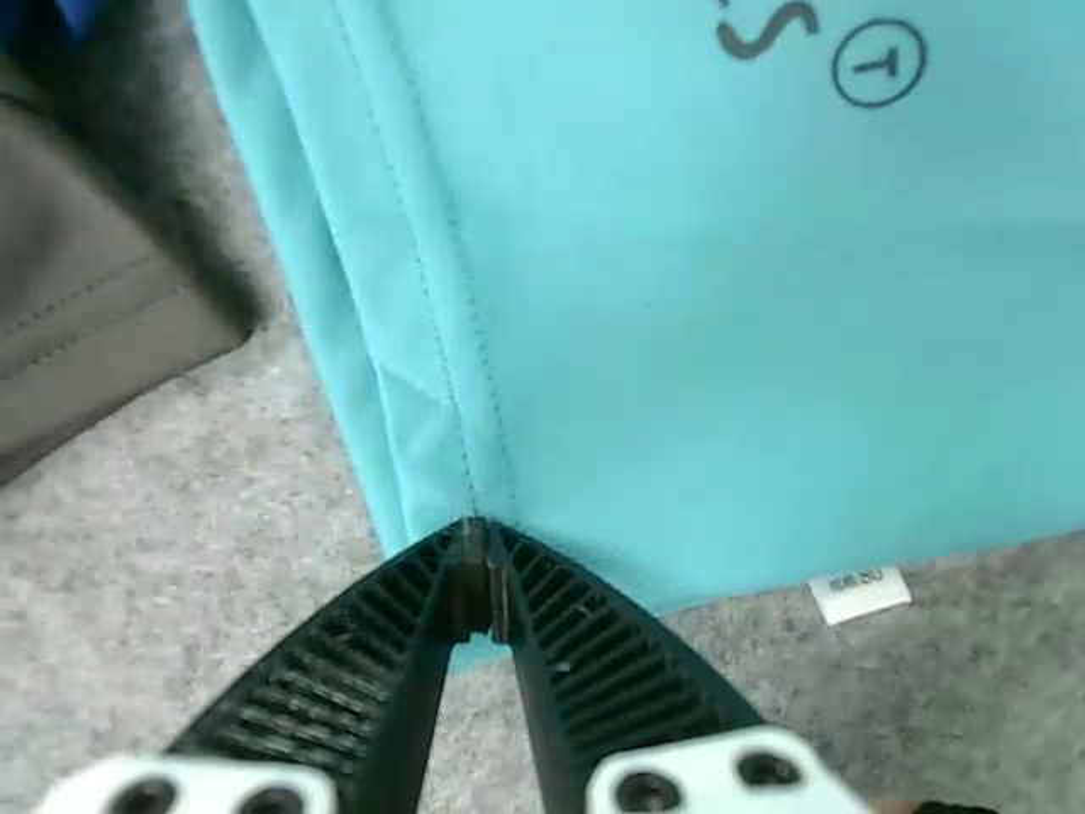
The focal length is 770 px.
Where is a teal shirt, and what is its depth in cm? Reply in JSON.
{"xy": [678, 304], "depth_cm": 11.5}
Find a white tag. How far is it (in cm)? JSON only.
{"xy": [856, 596], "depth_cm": 14.1}
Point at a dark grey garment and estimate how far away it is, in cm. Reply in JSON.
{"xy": [85, 340], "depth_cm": 12.2}
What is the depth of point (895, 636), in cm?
14.3
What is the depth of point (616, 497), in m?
0.124
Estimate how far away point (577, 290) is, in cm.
11.5
